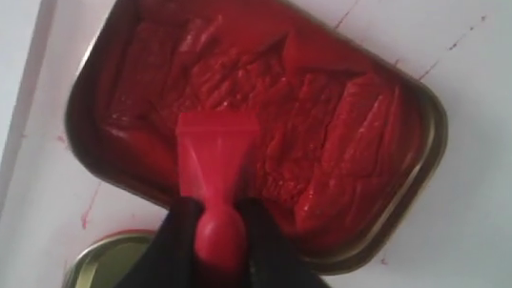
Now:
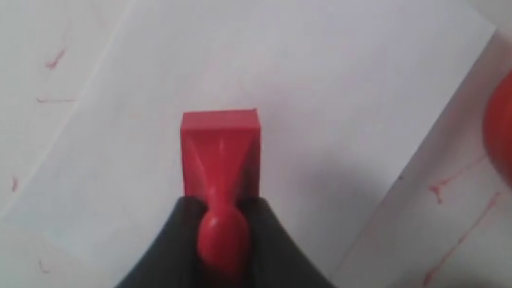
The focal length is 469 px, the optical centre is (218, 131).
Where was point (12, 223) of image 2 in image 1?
out of view
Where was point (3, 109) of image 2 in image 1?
out of view
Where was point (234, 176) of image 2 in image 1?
moved
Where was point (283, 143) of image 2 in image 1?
out of view
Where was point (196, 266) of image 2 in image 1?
on the gripper
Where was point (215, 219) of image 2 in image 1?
moved
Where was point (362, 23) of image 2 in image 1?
out of view
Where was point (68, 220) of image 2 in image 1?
out of view
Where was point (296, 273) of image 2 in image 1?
on the gripper
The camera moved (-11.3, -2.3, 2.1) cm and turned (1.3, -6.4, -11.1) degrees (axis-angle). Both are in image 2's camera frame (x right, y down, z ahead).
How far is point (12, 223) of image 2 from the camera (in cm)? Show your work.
Same point in image 1: out of view, so can't triangulate
Estimated depth ≈ 16.8 cm
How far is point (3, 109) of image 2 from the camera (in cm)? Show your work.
Same point in image 1: out of view, so can't triangulate
Estimated depth ≈ 15.9 cm
